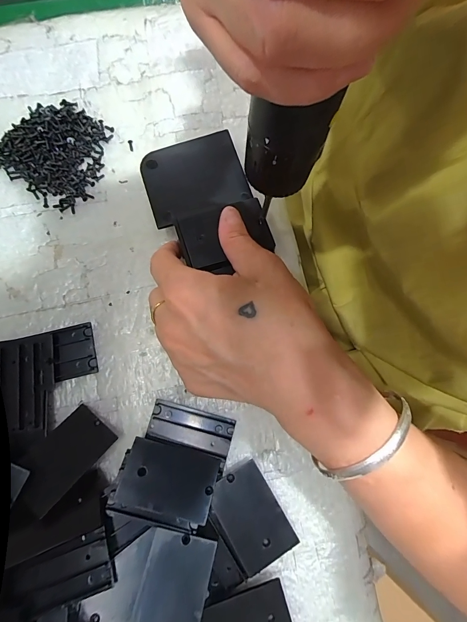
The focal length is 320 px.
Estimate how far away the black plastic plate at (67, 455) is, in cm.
19.4
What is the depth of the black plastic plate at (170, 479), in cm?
19.3
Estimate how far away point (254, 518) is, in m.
0.191
